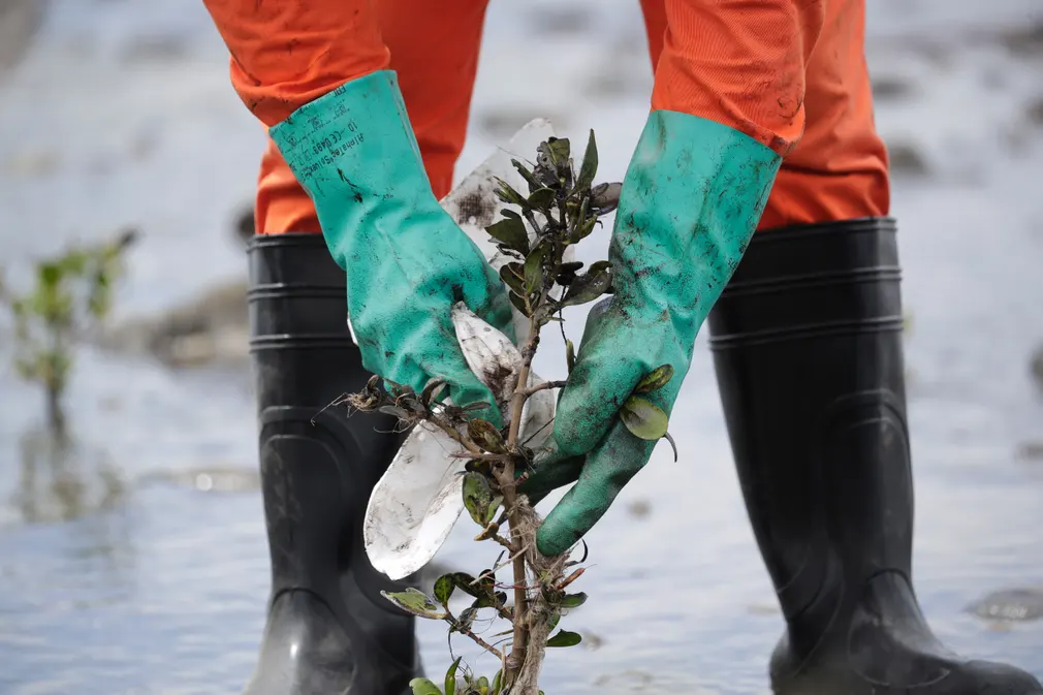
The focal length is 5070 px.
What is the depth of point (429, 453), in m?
3.696
